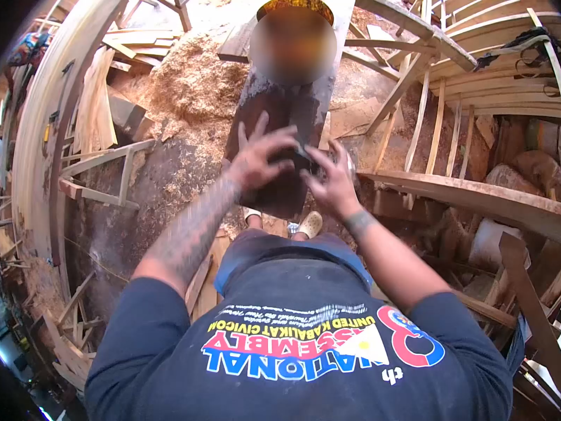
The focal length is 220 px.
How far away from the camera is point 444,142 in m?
1.56

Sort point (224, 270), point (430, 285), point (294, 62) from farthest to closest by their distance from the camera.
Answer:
point (224, 270) → point (294, 62) → point (430, 285)

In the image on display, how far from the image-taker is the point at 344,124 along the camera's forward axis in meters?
1.41

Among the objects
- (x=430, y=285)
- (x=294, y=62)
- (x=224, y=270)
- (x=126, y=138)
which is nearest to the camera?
(x=430, y=285)

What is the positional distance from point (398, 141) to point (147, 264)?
69.66 inches

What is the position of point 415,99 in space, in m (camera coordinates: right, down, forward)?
(1.178, -1.006, 1.463)

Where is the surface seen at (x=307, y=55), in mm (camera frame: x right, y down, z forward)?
(64, -419, 471)

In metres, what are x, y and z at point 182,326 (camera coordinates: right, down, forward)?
(-0.129, 0.146, 0.228)

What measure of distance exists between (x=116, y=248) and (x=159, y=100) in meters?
1.39

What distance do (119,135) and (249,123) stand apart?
132.4 centimetres

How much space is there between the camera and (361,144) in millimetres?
1441

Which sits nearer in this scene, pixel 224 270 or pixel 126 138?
pixel 224 270

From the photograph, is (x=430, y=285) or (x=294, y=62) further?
(x=294, y=62)

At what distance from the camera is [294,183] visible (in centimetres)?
48.1

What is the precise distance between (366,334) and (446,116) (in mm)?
2413

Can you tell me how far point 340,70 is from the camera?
4.649ft

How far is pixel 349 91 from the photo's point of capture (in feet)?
4.59

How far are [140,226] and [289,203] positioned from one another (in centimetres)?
160.7

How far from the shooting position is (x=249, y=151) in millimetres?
449

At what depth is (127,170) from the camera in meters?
1.22

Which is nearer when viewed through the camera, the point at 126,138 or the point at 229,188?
the point at 229,188

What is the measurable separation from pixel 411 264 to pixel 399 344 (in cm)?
21.3

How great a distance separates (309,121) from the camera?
492mm
